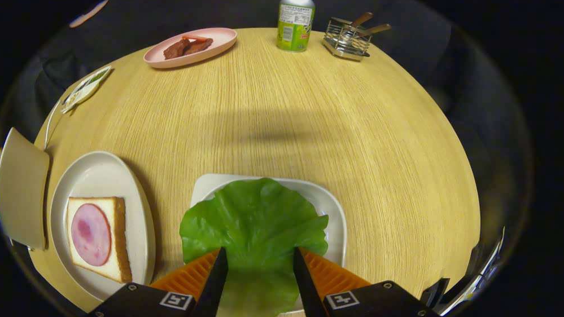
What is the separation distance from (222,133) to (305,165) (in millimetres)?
101

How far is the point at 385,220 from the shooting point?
169 millimetres

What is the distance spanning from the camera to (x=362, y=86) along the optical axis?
272 mm

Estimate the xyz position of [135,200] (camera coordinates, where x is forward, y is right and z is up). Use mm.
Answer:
(141, -148, -45)

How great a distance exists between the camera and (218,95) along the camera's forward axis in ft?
0.760

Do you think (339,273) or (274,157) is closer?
(339,273)

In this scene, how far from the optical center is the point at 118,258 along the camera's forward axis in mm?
100

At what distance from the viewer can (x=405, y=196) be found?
18.3 cm

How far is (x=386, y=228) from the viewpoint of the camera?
16.5 cm

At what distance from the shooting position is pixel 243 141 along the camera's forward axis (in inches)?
7.80

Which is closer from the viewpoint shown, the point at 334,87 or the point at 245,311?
the point at 245,311

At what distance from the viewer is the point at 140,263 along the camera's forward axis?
11.1 cm

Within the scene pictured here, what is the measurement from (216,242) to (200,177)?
0.078 meters

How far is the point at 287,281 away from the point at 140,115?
11.68 inches

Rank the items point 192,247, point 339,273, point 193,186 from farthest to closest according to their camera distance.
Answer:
point 193,186
point 192,247
point 339,273

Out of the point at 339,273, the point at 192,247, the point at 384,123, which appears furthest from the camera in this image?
the point at 384,123

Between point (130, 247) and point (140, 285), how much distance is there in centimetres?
10.9

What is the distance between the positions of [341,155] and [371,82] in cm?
20.8

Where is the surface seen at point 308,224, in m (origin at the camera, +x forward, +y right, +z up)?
(0.140, 0.023, -0.060)

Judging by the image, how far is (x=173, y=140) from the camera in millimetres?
192

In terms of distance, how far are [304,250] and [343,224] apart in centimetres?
5.1

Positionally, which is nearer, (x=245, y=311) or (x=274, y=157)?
(x=245, y=311)

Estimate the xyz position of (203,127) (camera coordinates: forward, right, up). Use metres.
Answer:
(0.203, -0.091, 0.044)
